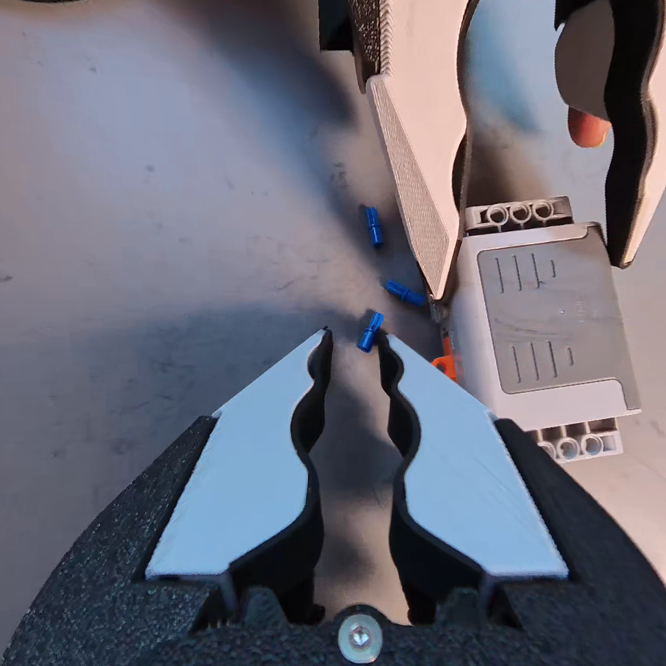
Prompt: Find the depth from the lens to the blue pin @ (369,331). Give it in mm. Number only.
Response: 152

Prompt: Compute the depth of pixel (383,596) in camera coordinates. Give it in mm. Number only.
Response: 133

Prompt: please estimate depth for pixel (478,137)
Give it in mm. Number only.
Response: 175

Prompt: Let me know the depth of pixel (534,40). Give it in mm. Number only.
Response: 186

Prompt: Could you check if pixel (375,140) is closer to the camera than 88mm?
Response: No

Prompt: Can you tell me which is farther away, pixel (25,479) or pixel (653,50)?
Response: pixel (25,479)

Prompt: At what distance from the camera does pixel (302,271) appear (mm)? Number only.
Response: 162

